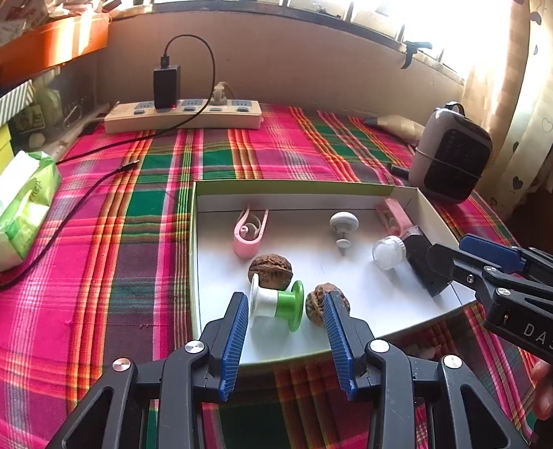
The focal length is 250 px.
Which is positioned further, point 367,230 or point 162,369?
point 367,230

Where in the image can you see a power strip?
[183,115]

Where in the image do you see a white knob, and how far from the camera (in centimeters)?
(343,225), 21.6 centimeters

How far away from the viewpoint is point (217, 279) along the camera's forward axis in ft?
0.576

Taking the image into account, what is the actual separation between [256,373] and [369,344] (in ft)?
0.284

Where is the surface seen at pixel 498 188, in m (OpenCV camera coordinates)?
(0.823, -0.146, 0.653)

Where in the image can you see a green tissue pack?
(13,211)

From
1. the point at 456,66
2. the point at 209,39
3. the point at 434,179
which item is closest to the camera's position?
the point at 434,179

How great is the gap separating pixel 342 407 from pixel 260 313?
0.082 m

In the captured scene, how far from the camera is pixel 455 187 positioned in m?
0.295

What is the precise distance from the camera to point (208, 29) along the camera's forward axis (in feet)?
1.234

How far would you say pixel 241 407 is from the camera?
0.384 ft

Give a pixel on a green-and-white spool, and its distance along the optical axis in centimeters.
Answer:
(275,304), 14.2 centimeters

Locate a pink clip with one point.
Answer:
(249, 231)

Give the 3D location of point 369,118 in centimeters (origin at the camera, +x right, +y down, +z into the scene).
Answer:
(20.9, -24.4, 51.0)

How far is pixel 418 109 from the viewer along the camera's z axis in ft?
1.764

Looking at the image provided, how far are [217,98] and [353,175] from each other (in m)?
0.243

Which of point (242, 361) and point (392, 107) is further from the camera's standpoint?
point (392, 107)

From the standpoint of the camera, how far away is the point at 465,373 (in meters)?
0.051

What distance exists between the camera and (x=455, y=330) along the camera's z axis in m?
0.171

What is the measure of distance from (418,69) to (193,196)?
0.619 m

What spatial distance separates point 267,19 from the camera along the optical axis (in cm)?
38.1
